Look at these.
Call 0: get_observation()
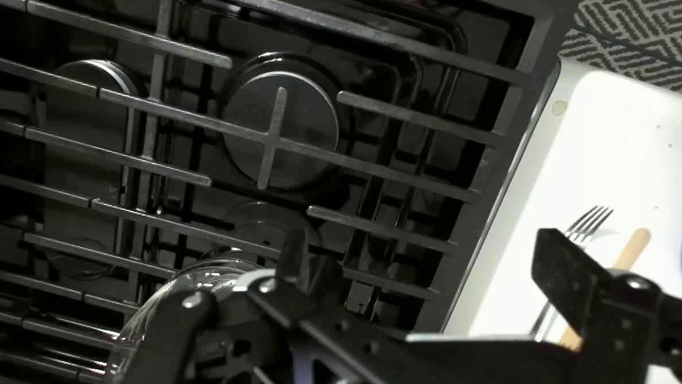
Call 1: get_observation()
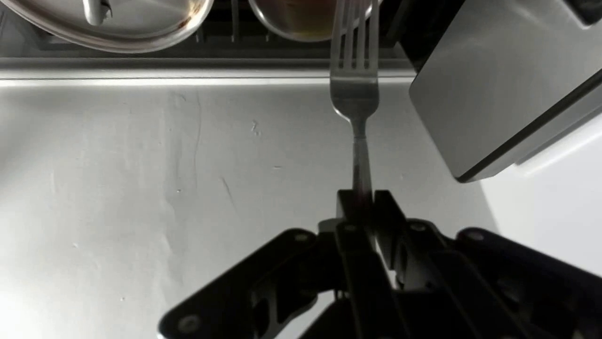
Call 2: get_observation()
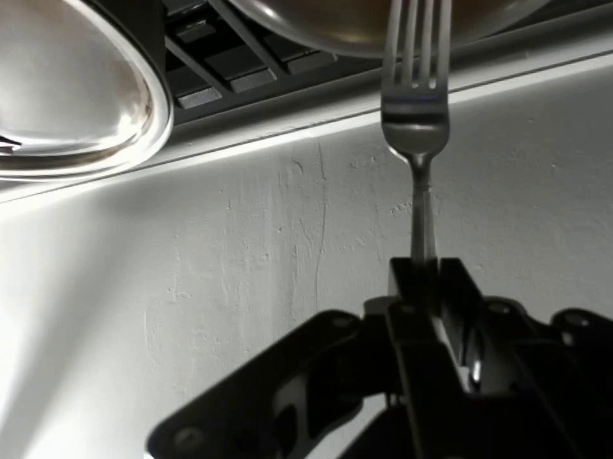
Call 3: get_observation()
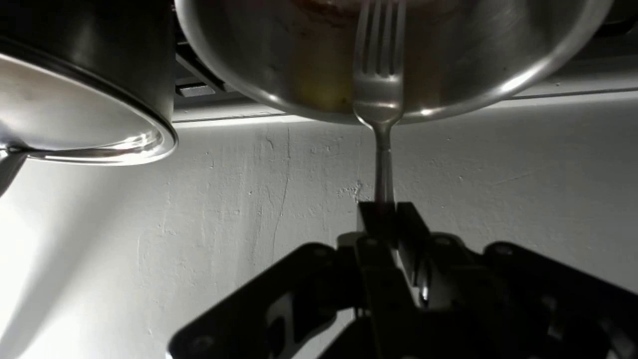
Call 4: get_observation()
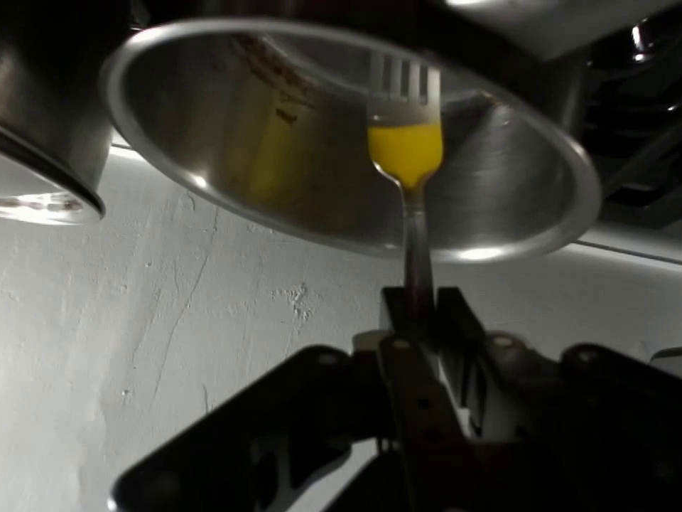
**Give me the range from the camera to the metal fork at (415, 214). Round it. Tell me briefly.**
Its depth is about 18 cm.

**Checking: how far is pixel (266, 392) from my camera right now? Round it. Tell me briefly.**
Somewhere near 11 cm.

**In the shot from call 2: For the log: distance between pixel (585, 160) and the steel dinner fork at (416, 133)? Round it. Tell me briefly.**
Just about 24 cm.

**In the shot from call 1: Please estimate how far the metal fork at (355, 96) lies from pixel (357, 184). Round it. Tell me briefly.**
That's roughly 5 cm.

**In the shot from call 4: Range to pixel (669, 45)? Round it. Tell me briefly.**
About 24 cm from the camera.

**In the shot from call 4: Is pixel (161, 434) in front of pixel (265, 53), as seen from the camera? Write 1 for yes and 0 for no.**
0

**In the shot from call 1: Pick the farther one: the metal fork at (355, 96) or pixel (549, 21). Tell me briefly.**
That's pixel (549, 21).

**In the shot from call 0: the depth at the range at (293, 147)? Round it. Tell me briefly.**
Maybe 35 cm.

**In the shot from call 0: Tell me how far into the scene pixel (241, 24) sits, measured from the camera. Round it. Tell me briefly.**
About 36 cm.

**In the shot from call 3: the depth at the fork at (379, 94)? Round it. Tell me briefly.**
Roughly 18 cm.

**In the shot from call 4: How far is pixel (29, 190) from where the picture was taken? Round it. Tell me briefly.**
Close to 20 cm.

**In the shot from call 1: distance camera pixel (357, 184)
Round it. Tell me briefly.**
Pixel (357, 184) sits about 17 cm away.

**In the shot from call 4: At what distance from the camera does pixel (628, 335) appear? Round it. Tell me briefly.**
The camera is 44 cm from pixel (628, 335).

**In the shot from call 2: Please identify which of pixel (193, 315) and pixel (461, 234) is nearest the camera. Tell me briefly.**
Pixel (461, 234) is in front.

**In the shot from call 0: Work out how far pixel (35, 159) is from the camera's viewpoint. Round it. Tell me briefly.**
It's roughly 40 cm from the lens.

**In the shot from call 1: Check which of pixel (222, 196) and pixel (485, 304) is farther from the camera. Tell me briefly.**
Pixel (222, 196) lies farther out.

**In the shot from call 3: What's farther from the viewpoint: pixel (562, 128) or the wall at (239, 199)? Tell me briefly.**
Looks like the wall at (239, 199).

